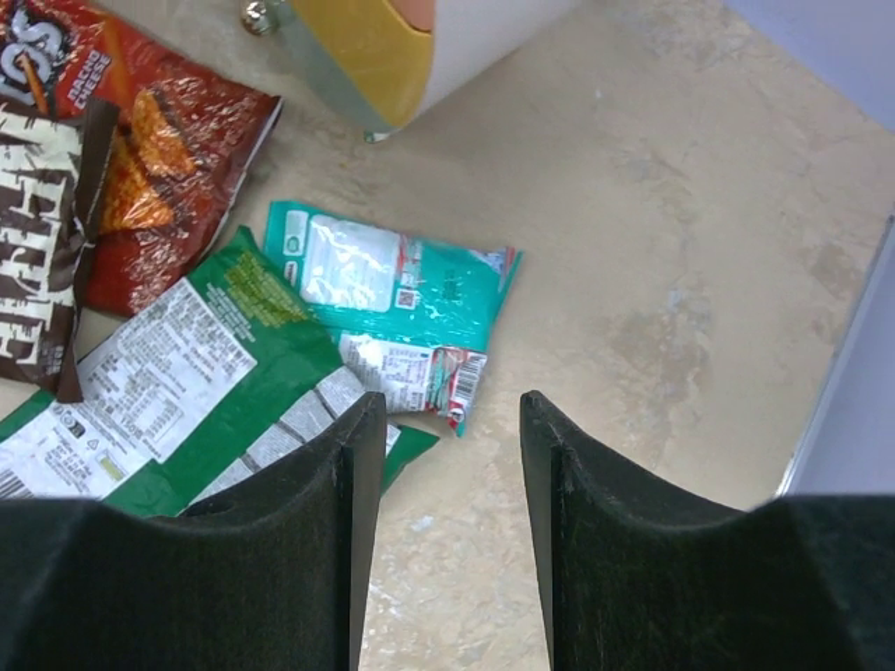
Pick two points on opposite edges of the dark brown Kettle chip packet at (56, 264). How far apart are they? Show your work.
Physical span ≈ 15.2 cm
Opposite edges: (55, 394), (59, 123)
Span in pixels = √((59 - 55)² + (394 - 123)²) = 271 px
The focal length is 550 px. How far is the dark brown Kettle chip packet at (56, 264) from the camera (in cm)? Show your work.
Distance from the camera = focal length × physical span / span in pixels = 550 × 15.2 / 271 = 30.8 cm
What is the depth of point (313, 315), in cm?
33.7
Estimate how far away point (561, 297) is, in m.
0.413
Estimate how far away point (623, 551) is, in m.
0.057
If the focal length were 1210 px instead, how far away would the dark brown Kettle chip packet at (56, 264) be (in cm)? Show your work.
Distance from the camera = focal length × physical span / span in pixels = 1210 × 15.2 / 271 = 67.9 cm
